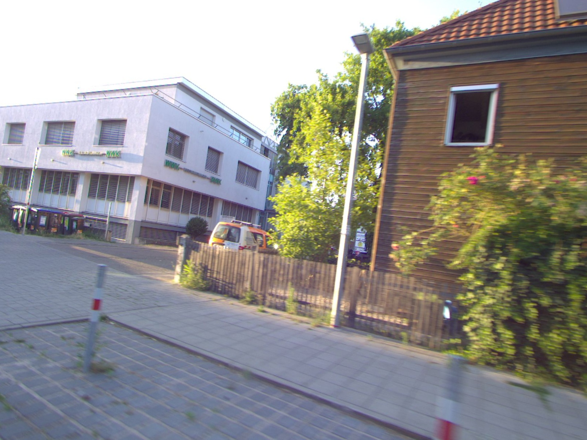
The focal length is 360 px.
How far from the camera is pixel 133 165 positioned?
2164 cm

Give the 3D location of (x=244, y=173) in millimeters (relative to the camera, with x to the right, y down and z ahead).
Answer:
(-4368, -3934, 31731)

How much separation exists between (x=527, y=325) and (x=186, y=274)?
20.8 feet

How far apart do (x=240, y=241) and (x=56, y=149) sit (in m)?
19.6

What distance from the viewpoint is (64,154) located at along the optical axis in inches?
964

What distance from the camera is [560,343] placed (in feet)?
15.5

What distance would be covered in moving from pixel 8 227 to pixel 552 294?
1715cm

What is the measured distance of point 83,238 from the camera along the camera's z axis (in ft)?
51.1

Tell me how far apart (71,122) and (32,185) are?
19.5ft

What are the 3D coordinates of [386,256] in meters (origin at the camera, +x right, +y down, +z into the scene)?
(2.19, 0.84, 8.63)

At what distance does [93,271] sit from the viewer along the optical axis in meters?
8.55

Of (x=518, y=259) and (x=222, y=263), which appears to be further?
(x=222, y=263)

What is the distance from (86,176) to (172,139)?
659cm

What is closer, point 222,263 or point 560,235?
point 560,235

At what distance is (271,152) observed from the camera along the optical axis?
37.9m

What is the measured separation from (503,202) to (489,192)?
281 millimetres

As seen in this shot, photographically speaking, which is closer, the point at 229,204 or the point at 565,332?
the point at 565,332

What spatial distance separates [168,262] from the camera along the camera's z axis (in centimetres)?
1308

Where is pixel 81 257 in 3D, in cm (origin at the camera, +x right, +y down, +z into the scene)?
(-631, 108, 1046)

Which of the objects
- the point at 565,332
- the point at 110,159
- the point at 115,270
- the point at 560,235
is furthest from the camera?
the point at 110,159

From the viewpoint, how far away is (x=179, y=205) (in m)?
25.5

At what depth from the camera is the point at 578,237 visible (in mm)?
5035

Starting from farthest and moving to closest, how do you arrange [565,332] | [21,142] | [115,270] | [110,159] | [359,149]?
[21,142] > [110,159] > [115,270] > [359,149] > [565,332]
